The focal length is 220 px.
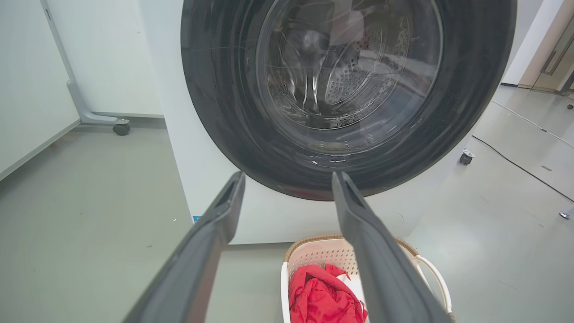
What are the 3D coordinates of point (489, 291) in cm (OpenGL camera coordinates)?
(57.3, -34.2, -58.9)

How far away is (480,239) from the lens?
29.36 inches

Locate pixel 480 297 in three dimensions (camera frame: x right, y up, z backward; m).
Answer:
(0.531, -0.348, -0.571)

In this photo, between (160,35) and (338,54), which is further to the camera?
(338,54)

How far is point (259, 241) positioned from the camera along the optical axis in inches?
23.57

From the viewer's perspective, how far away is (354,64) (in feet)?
1.275

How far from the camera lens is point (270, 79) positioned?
0.372 meters

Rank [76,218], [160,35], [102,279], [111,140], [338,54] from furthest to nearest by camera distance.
[111,140], [76,218], [102,279], [338,54], [160,35]

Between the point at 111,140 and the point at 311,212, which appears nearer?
the point at 311,212

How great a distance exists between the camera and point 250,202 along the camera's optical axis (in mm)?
504

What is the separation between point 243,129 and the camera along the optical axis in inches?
14.98

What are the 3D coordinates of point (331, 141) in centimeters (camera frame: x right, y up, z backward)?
(8.7, 6.0, -44.0)

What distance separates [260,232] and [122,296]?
0.352 metres

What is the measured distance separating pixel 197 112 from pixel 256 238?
371 millimetres

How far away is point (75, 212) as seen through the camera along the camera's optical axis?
661 mm

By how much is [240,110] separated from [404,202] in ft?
1.491

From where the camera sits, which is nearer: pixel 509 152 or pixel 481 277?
pixel 481 277

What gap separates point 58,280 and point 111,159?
21.15 inches

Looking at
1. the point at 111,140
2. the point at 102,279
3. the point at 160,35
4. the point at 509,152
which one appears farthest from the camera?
the point at 509,152

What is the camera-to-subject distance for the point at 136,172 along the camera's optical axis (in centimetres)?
84.5

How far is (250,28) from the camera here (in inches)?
11.73

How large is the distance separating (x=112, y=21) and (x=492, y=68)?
1.216 meters

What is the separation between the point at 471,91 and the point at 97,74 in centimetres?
134.6
